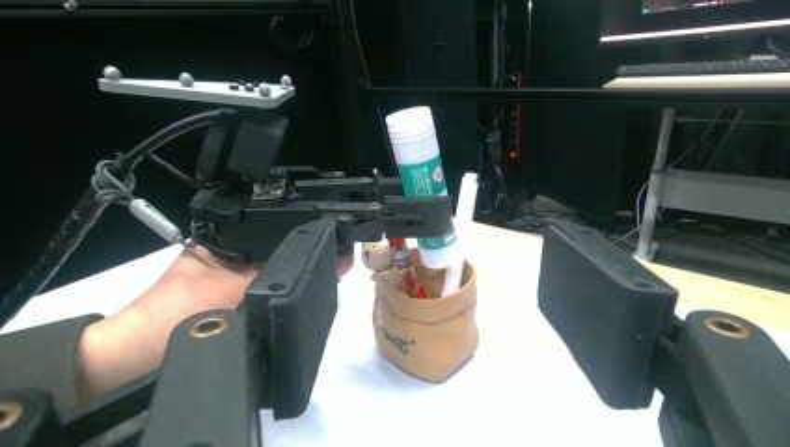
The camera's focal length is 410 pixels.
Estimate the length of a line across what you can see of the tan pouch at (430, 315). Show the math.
Real span ≈ 7.6 cm
Endpoints: (373, 315), (474, 315)
Span in pixels = 474 - 373 = 101 px
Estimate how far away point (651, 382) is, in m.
0.074
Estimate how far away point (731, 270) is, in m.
1.535
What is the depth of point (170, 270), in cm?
22.6
